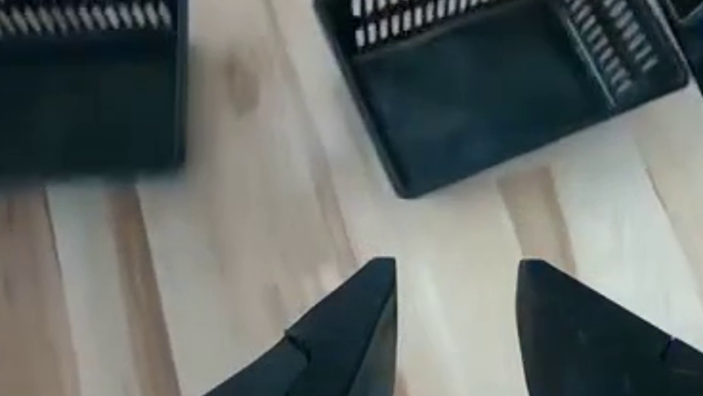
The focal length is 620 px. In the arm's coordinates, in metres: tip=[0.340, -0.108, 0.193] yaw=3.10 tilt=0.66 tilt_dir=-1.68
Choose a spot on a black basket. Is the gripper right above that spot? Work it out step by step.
Black basket: at (503, 44)
Spot straight below the gripper: (412, 350)
Offset right in the picture: about 0.053 m
Offset up in the picture: about 0.169 m
Picture right, in the arm's axes = (cos(yaw), sin(yaw)) = (cos(3.10), sin(3.10)) = (-0.999, 0.042)
Picture up, in the arm's axes = (-sin(yaw), cos(yaw)) = (-0.042, -0.999)
Move = offset right * picture right + offset up * picture up = 0.053 * (-0.999, 0.042) + 0.169 * (-0.042, -0.999) = (-0.060, -0.167) m
Target = tip + move = (0.340, -0.108) + (-0.060, -0.167) = (0.280, -0.275) m
Length of the move = sqrt((-0.060)^2 + (-0.167)^2) = 0.177 m
Lined up (within 0.02 m)? 0.177 >= 0.02, so no
